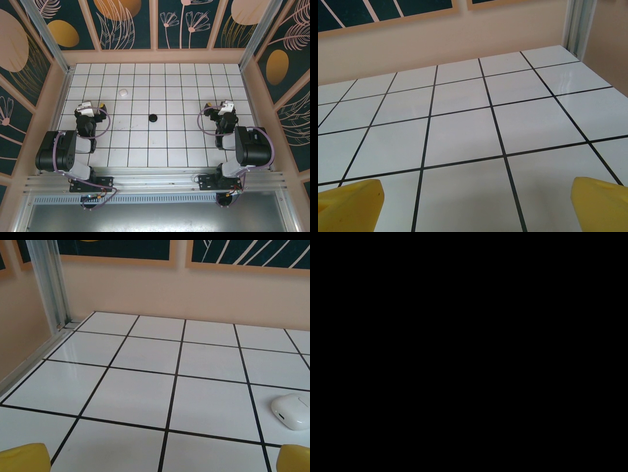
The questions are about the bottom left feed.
1. Distance from the end of the fingers to the charging case at <295, 411>, please.
21.8 centimeters
